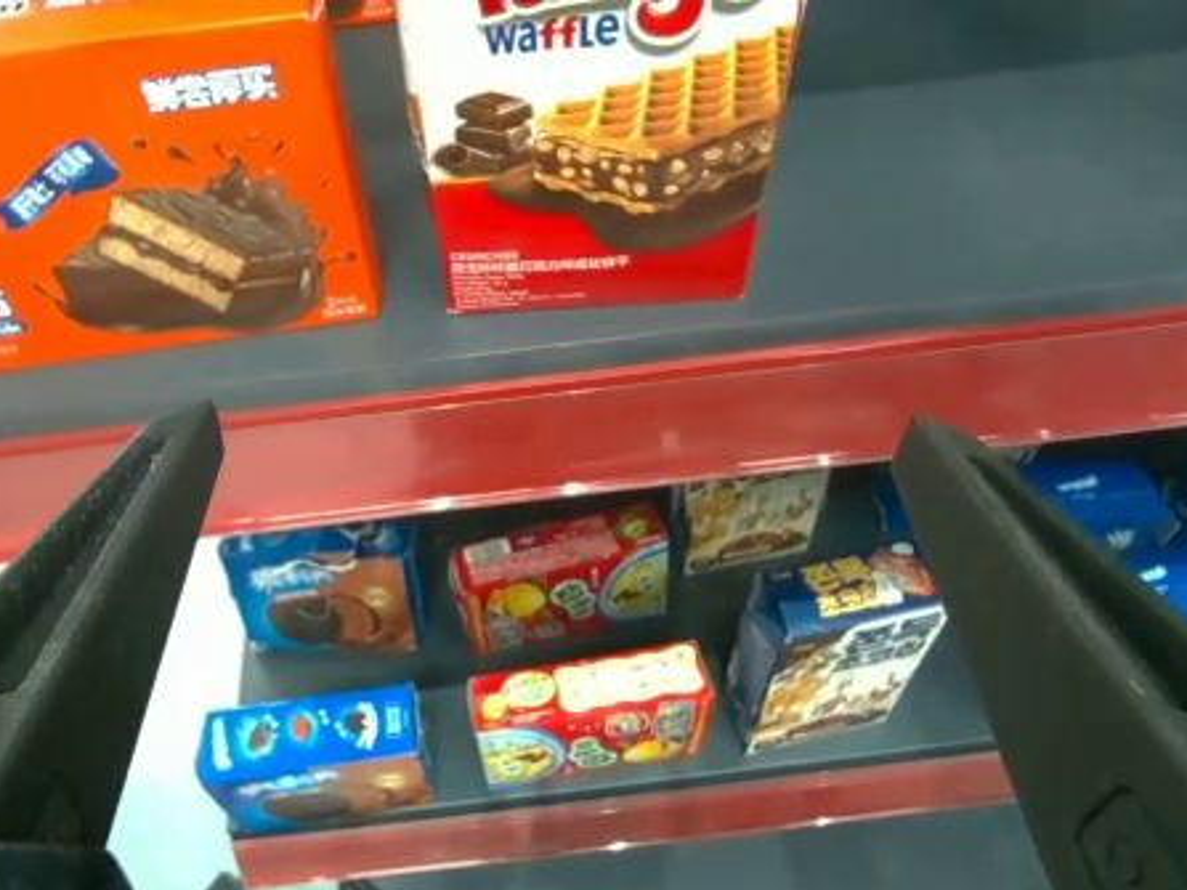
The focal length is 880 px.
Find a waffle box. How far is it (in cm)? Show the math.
Location: (598, 104)
Edge pixels: (423, 156), (771, 156)
Apparent size = 771 - 423 = 348 px
True size ~ 9.4 cm
Distance from the camera = focal length * true size / apparent size = 880 * 9.4 / 348 = 23.8 cm
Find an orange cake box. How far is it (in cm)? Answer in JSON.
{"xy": [38, 184], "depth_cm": 23.1}
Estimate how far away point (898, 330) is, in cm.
26.8
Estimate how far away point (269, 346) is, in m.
0.274
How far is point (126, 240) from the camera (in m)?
0.245
